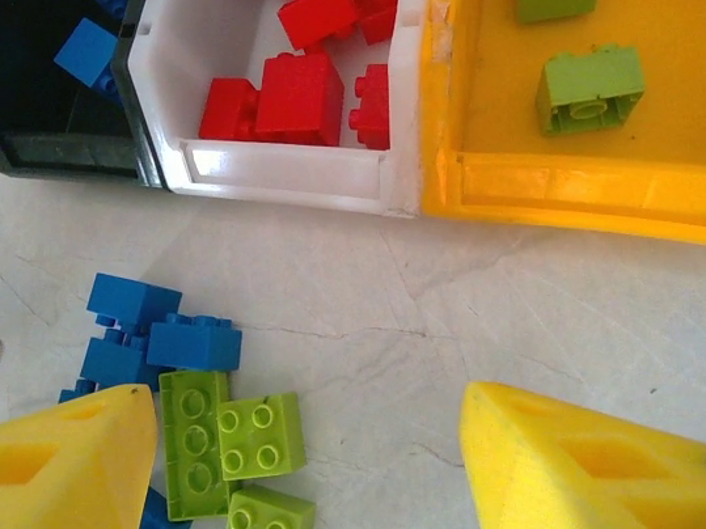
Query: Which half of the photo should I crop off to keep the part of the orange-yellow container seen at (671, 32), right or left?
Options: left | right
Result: left
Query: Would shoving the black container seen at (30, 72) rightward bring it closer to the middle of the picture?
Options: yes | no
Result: yes
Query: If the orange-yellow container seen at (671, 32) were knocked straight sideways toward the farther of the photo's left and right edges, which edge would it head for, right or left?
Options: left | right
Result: left
